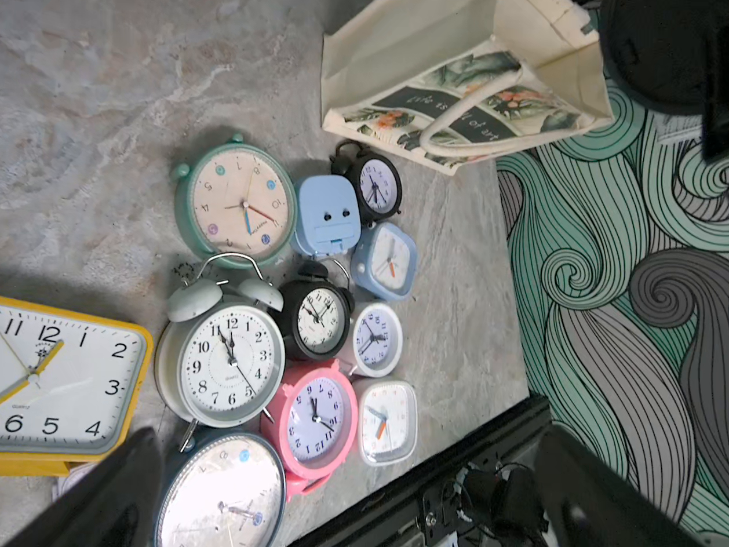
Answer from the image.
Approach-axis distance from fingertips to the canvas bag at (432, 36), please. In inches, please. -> about 15.0 inches
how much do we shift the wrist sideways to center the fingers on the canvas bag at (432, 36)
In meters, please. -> right 0.087 meters
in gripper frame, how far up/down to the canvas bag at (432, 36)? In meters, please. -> up 0.062 meters
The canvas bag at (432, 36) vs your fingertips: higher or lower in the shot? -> higher
